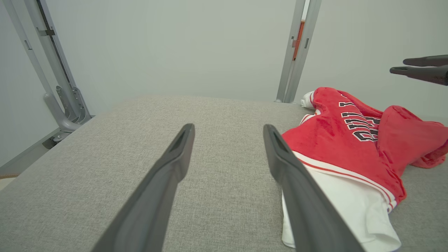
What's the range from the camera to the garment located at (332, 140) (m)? 0.277
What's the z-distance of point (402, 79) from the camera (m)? 0.653
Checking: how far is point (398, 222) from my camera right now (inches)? 7.4
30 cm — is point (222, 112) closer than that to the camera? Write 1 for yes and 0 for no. 0
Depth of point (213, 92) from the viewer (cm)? 77.7
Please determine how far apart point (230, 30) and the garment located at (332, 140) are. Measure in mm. 541
